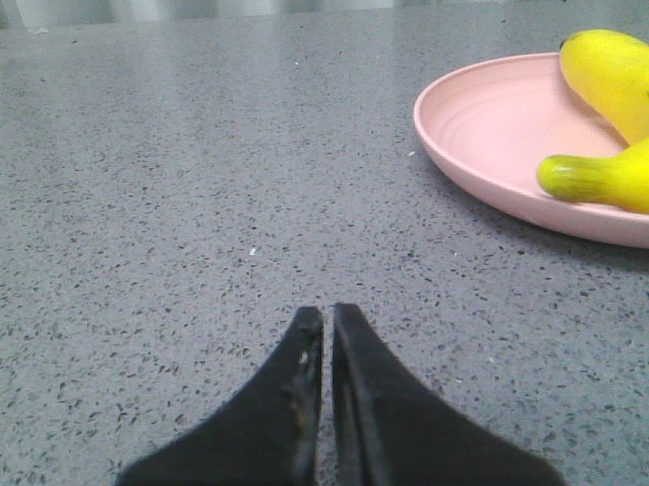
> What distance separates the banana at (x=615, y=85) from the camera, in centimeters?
approximately 26.4 cm
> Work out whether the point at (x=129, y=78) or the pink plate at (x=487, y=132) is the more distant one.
the point at (x=129, y=78)
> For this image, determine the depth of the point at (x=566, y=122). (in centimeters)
approximately 30.9 cm
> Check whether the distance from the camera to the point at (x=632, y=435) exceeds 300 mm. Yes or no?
no
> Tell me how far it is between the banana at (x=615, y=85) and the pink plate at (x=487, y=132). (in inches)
approximately 2.7 in
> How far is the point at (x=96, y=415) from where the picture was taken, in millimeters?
approximately 157 mm
